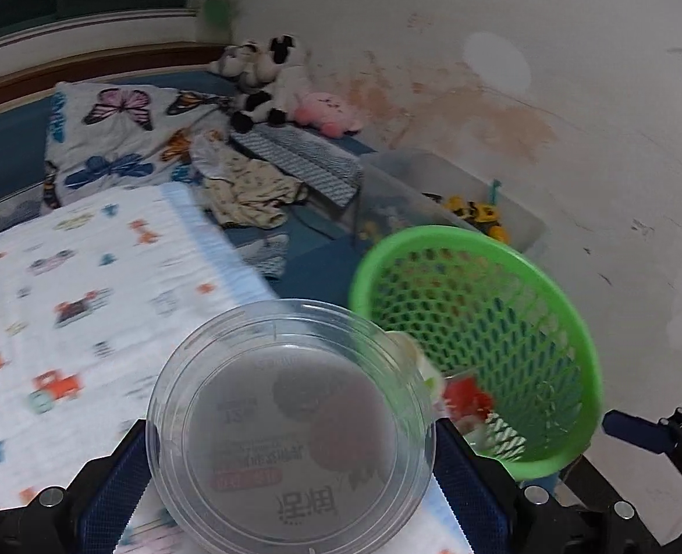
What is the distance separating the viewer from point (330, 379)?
0.11m

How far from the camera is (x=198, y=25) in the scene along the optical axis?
145.4cm

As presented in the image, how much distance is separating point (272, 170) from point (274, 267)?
14.85 inches

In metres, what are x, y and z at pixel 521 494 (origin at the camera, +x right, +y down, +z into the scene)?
(0.047, 0.051, 0.069)

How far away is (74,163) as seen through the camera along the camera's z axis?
75.1 cm

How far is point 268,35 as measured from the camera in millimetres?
1196

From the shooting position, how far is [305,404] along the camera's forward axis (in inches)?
4.30

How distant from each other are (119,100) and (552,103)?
1145 mm

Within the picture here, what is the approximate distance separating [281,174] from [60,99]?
0.72 metres

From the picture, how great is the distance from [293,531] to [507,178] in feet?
3.16

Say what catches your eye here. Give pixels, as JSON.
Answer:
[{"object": "green mesh basket", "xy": [548, 335]}, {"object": "clear round plastic tub", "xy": [287, 436]}]

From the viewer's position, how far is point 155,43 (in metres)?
1.36

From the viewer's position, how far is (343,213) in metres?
0.99

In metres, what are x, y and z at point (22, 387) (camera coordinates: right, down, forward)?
(-0.229, 0.073, 0.173)

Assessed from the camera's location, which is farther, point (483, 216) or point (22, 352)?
point (483, 216)

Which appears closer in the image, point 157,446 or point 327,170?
point 157,446

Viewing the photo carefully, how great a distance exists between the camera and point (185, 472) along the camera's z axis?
9.1 centimetres
